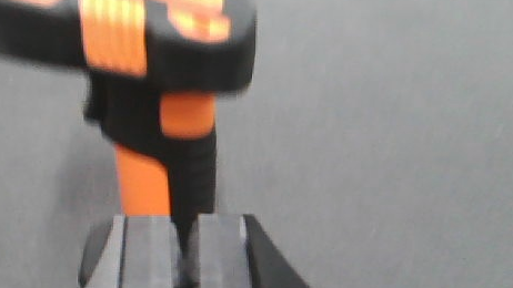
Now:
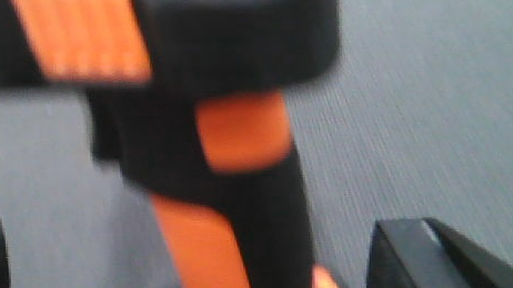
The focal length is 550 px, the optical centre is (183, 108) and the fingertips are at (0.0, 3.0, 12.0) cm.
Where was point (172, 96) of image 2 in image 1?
[154, 87]
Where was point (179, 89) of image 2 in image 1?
[159, 84]
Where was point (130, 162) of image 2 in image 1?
[112, 122]
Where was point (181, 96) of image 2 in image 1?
[158, 88]
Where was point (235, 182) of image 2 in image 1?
[175, 143]
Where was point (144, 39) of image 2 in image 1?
[147, 55]
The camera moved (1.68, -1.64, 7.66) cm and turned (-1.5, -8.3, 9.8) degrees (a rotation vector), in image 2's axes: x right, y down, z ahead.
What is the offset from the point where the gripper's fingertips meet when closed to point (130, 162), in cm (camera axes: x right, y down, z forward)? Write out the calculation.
In image 1: (112, 122)
Lens distortion: small
With the camera's turn undone = (112, 122) rotated by (1.5, 8.3, -9.8) degrees = (194, 113)
Disparity in x = 194 - 130 = 64 px
Pixels from centre = 194 - 183 = 11 px
Depth = (focal length · move right - pixels from centre · move ahead) / disparity = (550 · 1.68 - 11 · 7.66) / 64 = (924 - 84.26) / 64 = 839.74 / 64 = 13.1 cm
Right of the camera = (x - centre x) · depth / focal length = (130 - 183) · 13.1 / 550 = -1.3 cm
Down from the camera = (y - centre y) · depth / focal length = (162 - 108) · 13.1 / 550 = 1.3 cm
Offset = (right, down, depth) - fingertips = (-1.3, 1.3, 13.1) - (0.0, 3.0, 12.0) = (-1.3, -1.7, 1.1) cm
Would closing now pinch that exact spot? no
